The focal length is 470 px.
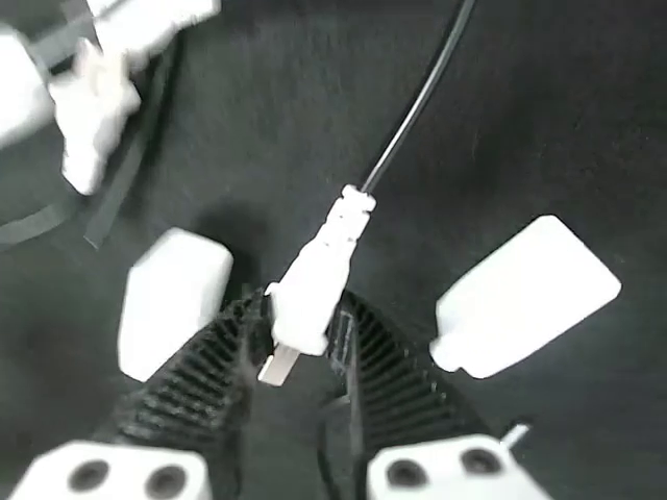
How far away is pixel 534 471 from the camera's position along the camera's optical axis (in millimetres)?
184

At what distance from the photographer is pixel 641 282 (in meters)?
0.15

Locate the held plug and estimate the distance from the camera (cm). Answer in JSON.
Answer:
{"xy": [313, 275], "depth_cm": 12.2}

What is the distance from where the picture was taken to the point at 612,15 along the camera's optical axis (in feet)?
0.43

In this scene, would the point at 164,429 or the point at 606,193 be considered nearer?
the point at 164,429

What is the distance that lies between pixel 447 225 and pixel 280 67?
2.89 inches

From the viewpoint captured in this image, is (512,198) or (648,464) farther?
(648,464)

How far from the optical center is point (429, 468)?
2.92 inches

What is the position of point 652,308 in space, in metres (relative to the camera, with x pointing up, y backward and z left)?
(-0.022, -0.158, -0.108)

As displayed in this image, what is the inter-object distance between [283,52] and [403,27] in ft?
0.12

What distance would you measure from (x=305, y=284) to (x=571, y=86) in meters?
0.10

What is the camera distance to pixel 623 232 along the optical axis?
151 millimetres

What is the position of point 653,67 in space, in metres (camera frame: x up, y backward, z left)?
(0.050, -0.134, -0.093)

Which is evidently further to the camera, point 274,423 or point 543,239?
point 274,423

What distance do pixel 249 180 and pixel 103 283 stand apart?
0.07m

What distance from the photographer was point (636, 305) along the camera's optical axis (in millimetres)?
158

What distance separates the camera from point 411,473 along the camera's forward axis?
0.08 metres

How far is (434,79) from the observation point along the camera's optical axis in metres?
0.14
